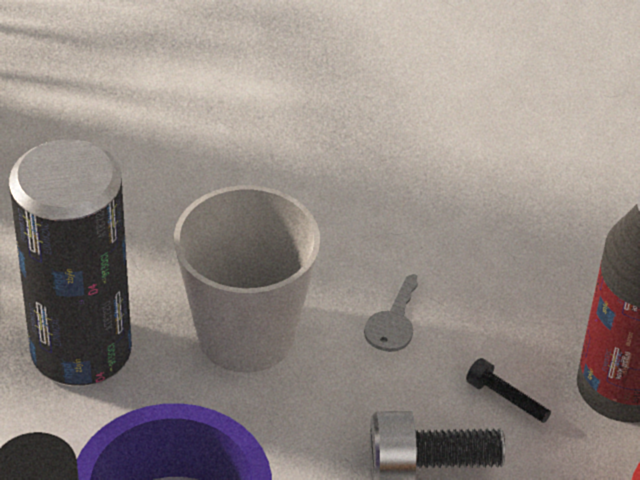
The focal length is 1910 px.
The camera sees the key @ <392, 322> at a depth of 1020mm.
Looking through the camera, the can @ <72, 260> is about 911mm away.
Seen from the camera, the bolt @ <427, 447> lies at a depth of 935mm.
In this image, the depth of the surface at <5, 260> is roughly 1044mm.
